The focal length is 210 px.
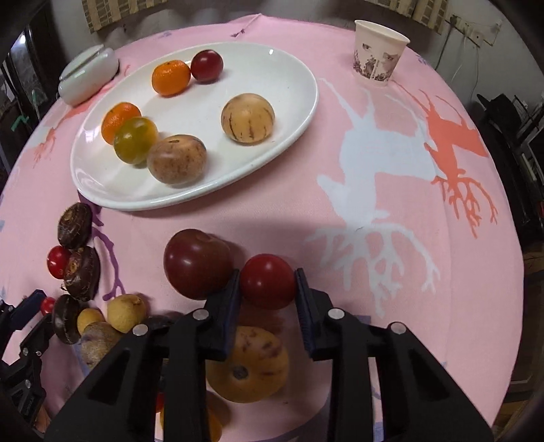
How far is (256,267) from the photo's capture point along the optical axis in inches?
4.09

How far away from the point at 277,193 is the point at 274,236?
0.104 ft

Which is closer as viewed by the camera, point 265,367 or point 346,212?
point 265,367

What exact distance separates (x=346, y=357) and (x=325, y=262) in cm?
7.8

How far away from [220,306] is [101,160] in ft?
0.612

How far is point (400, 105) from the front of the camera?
0.614 ft

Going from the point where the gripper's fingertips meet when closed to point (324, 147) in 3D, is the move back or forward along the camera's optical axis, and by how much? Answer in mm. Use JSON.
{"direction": "forward", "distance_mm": 34}

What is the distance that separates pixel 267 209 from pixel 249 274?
5.3 cm

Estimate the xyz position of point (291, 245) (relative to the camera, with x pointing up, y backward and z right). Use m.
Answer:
(-0.015, -0.133, 0.014)

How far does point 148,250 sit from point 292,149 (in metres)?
0.135

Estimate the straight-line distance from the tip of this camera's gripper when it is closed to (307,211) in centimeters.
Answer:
5.2

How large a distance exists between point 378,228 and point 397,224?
18 millimetres

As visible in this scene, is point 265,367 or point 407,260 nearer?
point 265,367

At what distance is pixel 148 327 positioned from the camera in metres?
0.064

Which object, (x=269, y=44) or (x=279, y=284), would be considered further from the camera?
(x=269, y=44)

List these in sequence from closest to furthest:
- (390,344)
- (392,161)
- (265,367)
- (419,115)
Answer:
(390,344)
(265,367)
(392,161)
(419,115)

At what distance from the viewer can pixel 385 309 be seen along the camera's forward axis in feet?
0.376

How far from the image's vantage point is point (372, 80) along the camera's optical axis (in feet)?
0.657

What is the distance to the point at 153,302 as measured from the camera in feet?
0.386

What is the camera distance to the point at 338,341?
6.6cm

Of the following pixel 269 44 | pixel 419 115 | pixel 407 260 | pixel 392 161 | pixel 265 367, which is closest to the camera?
pixel 265 367

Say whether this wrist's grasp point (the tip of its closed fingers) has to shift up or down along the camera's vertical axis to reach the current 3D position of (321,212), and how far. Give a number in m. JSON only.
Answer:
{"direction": "up", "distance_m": 0.043}

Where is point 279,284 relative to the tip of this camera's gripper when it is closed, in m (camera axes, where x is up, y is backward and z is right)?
(0.005, 0.028, 0.004)

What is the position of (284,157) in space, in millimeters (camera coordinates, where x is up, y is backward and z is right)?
(50, -159, 12)

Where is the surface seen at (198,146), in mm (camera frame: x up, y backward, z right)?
(49, -123, -46)

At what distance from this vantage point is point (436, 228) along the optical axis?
131 mm

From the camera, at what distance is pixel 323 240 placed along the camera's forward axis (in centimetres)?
13.4
